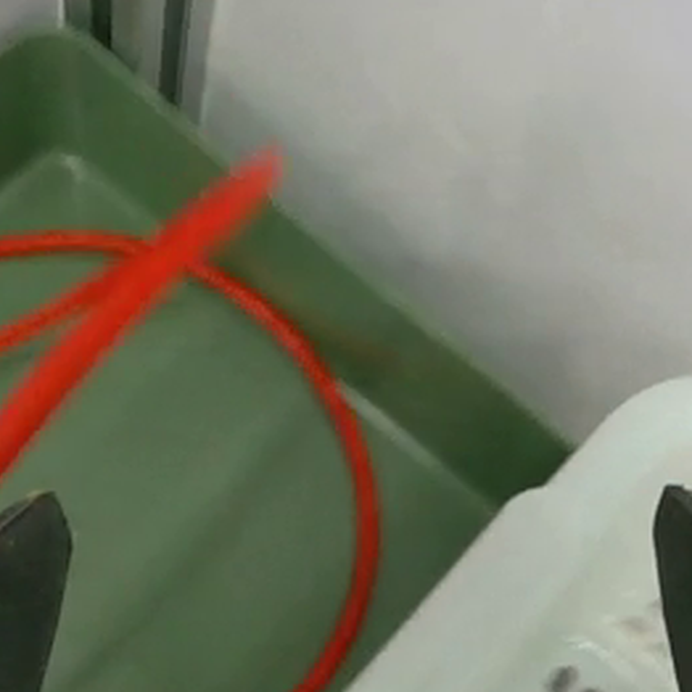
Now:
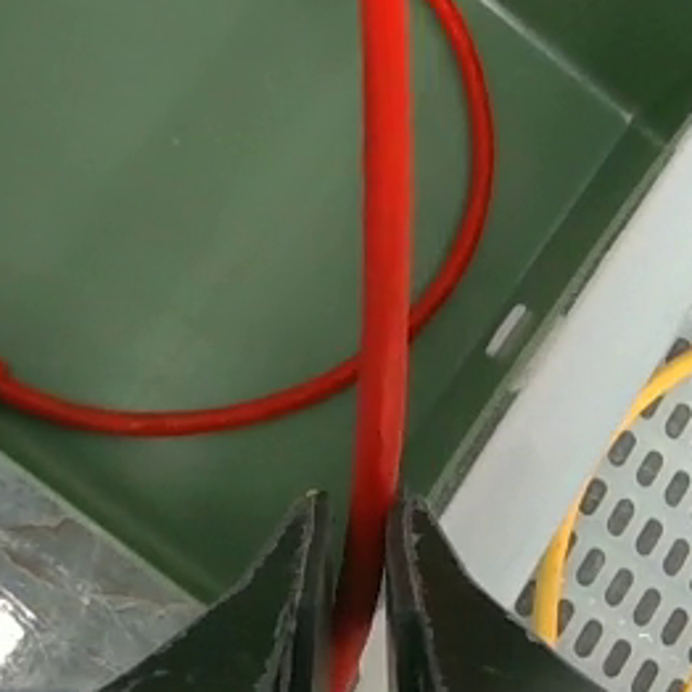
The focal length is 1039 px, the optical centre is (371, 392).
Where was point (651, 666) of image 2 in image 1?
out of view
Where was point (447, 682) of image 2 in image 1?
on the gripper
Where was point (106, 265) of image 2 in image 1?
out of view
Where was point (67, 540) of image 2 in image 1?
out of view
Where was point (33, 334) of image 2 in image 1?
out of view
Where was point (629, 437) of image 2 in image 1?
out of view
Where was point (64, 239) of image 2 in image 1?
out of view
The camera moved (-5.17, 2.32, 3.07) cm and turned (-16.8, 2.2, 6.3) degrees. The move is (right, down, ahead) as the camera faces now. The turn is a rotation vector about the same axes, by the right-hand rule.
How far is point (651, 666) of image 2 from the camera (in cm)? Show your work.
In image 1: out of view, so can't triangulate
Depth by eye ≈ 27.0 cm
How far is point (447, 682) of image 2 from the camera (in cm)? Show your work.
In image 1: it moves with the camera, so can't triangulate
Depth by eye ≈ 8.1 cm
